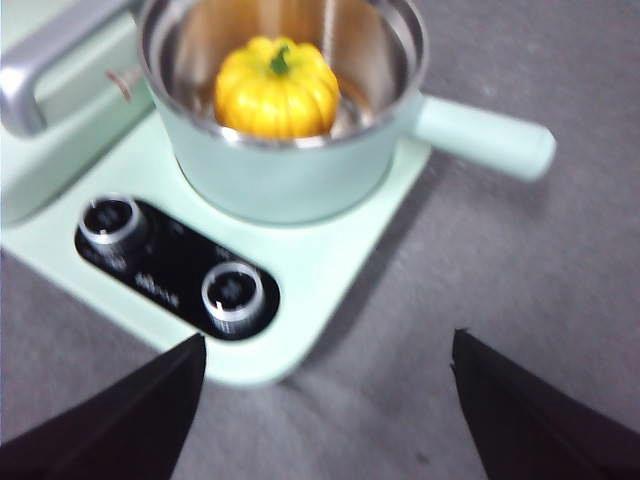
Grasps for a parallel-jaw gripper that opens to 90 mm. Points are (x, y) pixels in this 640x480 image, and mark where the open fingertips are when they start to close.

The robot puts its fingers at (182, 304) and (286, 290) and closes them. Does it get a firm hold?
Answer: Yes

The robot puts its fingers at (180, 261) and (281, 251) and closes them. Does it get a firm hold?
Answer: No

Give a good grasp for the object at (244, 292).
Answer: [[182, 297], [287, 303]]

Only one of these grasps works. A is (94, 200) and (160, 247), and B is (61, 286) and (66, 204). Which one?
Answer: A

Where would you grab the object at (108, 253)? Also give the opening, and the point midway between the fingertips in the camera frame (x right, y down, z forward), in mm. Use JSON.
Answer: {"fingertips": [[77, 190], [147, 284]], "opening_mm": 81, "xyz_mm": [-129, -2, 270]}

